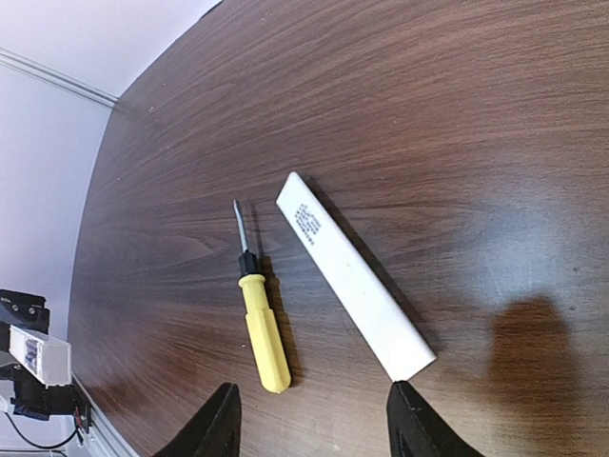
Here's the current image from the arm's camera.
What's the distance from my viewpoint to the point at (193,153)? A rough figure will do. Say it as you would aloud.

thirty-five centimetres

How far is the point at (335,275) from the point at (456,381)? A rough figure will do. Say it as you would aloud.

nine centimetres

Is the point at (127,28) set back farther from the camera than the point at (456,381)?

yep

Estimate depth: the point at (482,179). A rough figure will do. Say it as you would aloud.

fifteen centimetres

Which is the more faraway one, the point at (438,202) or the point at (529,432)?

the point at (438,202)

What depth does the camera see the point at (335,275) at? A rough figure will do. Say it as you would aloud.

nineteen centimetres

What is the Euclidean distance between the point at (482,179) and the point at (529,432)? A rough figure will do. Say it as you would aloud.

thirteen centimetres

